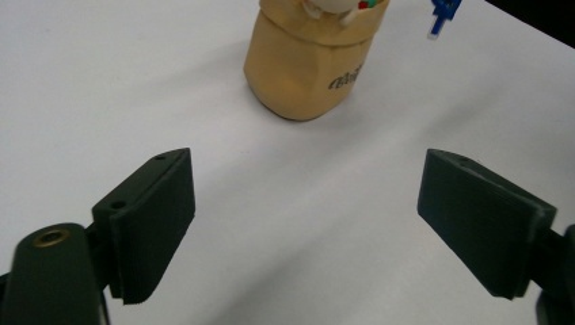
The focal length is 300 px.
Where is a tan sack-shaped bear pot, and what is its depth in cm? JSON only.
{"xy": [312, 37], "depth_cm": 15.5}
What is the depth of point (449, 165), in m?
0.088
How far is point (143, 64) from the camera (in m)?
0.214
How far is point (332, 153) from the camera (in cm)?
19.6
